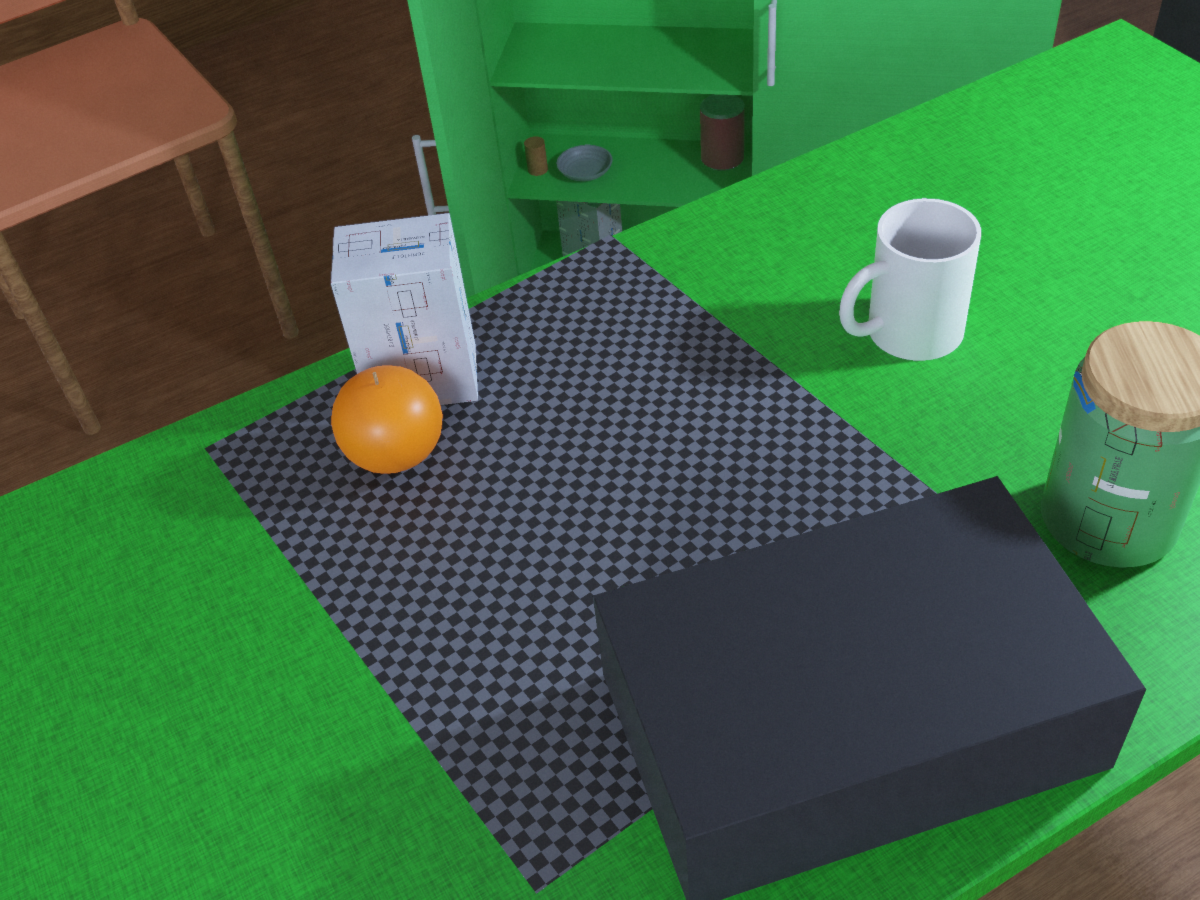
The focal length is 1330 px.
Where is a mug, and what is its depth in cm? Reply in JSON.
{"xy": [918, 288], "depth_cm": 94.9}
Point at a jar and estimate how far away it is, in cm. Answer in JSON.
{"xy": [1127, 446], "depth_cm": 77.6}
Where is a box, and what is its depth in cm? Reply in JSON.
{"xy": [406, 302], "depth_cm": 92.8}
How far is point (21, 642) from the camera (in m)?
0.89
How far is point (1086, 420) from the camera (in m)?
0.79
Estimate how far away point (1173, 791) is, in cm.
169.6
